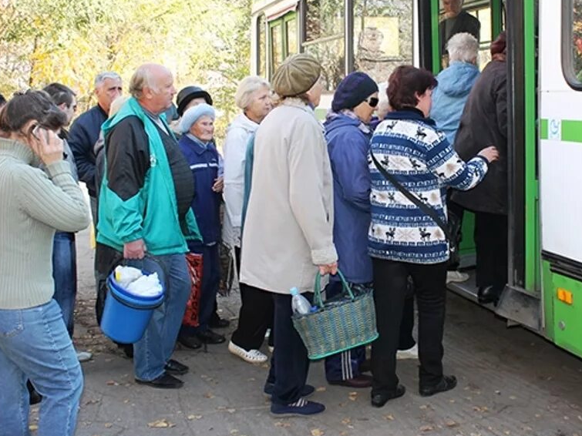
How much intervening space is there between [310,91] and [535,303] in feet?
5.57

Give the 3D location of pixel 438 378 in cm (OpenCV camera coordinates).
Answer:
(87, 95, 476)

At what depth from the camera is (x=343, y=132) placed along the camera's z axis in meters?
4.52

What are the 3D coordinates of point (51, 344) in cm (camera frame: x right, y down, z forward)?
(-96, 51, 320)

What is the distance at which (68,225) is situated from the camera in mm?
3137

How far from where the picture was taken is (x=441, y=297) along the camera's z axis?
4.58 meters

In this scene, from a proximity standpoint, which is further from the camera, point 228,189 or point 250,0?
point 250,0

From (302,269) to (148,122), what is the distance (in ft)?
4.26

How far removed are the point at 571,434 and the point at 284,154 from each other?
2.08 meters

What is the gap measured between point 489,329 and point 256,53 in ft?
20.0

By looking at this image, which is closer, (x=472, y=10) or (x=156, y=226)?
(x=156, y=226)

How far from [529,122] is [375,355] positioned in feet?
5.12

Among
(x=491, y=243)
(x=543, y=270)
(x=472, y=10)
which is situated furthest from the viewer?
(x=472, y=10)

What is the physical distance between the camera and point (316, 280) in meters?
4.30

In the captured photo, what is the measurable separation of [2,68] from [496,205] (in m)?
10.5

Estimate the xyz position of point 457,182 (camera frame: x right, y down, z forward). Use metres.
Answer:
(0.87, -0.18, 4.24)

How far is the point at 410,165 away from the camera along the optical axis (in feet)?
13.9

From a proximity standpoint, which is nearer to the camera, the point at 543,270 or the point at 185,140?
the point at 543,270

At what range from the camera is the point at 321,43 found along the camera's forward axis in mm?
7945

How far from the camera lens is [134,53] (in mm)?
15982

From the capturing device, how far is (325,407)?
464 centimetres

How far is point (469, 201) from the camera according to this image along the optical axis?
17.2ft

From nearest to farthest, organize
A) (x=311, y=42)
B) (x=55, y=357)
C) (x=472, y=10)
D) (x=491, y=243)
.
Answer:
(x=55, y=357)
(x=491, y=243)
(x=472, y=10)
(x=311, y=42)
